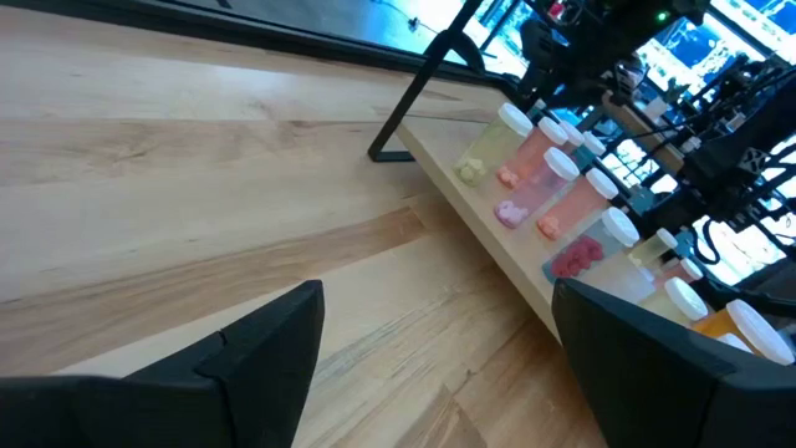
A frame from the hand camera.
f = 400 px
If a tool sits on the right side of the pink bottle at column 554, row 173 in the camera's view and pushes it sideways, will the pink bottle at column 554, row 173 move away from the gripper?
no
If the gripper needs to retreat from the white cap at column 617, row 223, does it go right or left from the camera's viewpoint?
left
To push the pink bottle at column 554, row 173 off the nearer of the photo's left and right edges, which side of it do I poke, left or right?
left
